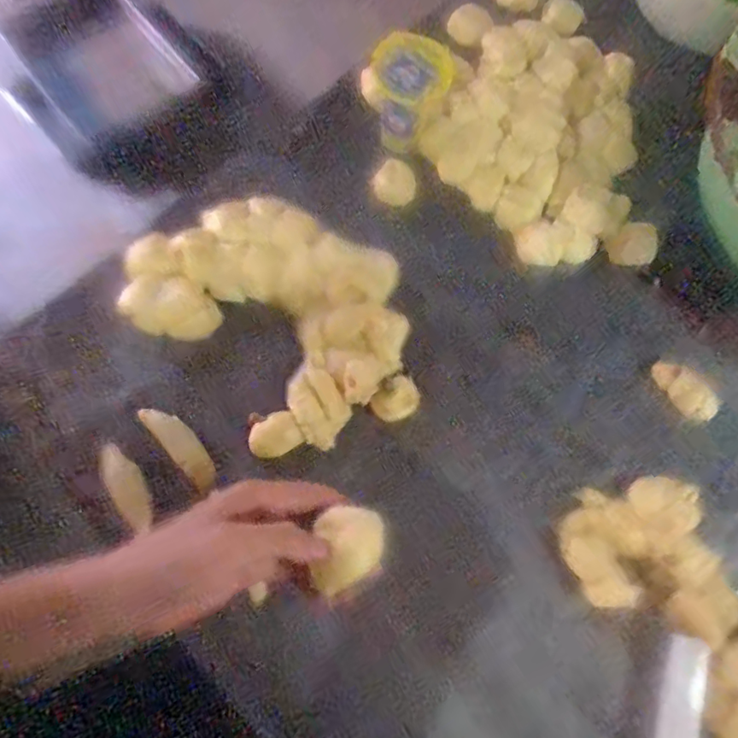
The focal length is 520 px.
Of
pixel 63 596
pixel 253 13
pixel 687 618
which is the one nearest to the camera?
pixel 63 596

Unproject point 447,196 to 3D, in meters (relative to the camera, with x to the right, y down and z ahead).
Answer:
(0.077, -0.170, 0.511)

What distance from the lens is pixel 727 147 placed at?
0.425 meters

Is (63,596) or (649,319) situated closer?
(63,596)

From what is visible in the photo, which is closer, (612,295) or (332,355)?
(332,355)

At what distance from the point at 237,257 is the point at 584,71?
0.404 m

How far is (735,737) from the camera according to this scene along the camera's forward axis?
1.260ft

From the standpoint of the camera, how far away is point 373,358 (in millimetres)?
451

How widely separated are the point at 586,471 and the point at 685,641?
142 millimetres

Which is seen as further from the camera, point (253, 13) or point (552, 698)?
point (253, 13)

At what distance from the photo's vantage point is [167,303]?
488 millimetres

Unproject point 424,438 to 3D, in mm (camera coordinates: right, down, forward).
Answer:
(49, 61, 458)

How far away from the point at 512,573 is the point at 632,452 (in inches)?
5.89

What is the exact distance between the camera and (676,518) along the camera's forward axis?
43.9 centimetres

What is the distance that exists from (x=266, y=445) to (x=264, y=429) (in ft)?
0.045

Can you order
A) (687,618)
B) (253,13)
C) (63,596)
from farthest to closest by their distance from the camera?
(253,13)
(687,618)
(63,596)

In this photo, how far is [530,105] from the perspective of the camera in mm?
518

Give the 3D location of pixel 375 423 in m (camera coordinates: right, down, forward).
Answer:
(0.006, 0.048, 0.456)

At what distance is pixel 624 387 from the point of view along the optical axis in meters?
0.483

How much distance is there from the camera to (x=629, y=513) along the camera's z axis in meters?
0.438

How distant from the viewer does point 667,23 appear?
21.44 inches

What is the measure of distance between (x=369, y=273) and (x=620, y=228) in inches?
9.59

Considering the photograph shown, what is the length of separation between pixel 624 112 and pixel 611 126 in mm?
27
